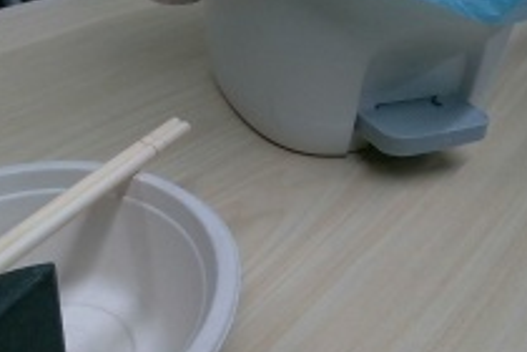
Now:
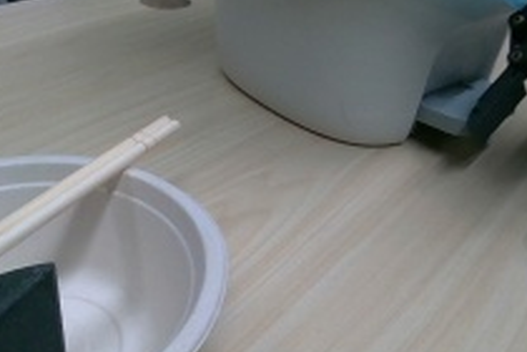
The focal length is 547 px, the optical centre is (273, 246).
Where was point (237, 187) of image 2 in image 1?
[250, 187]
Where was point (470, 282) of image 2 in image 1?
[492, 282]
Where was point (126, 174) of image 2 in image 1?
[136, 179]
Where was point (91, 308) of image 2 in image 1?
[103, 316]
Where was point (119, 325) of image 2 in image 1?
[132, 334]
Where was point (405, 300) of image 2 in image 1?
[424, 302]
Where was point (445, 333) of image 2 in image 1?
[467, 336]
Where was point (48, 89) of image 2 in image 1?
[59, 90]
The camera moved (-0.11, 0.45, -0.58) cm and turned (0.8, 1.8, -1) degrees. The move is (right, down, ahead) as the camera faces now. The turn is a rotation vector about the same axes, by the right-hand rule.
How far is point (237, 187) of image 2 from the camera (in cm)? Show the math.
In image 1: (250, 187)
Lens distortion: small
Corrected for the turn = (250, 187) rotated by (-0.8, -1.8, 1) degrees = (234, 194)
Disparity in y = 194 - 187 = 7 px, too small to triangulate
Depth by eye ~ 29.8 cm
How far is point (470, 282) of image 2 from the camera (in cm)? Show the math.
In image 1: (492, 282)
Lens distortion: small
Corrected for the turn = (492, 282) rotated by (-0.8, -1.8, 1) degrees = (472, 293)
Disparity in y = 293 - 282 = 11 px
Pixels from centre = 293 - 246 = 47 px
Depth = (focal length * move down - pixels from centre * move ahead) / disparity = (547 * 0.45 - 47 * (-0.58)) / 11 = (246.15 - (-27.26)) / 11 = 273.41 / 11 = 24.9 cm
